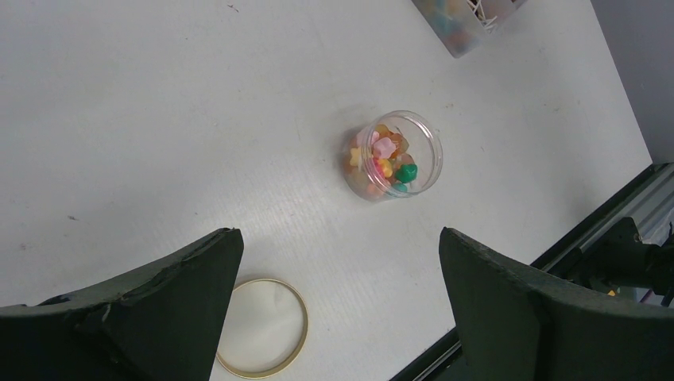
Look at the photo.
**Estimate the straight-line distance from the gripper tips to the jar seen at x=392, y=160. (in centimeters) Round it.**
About 20 centimeters.

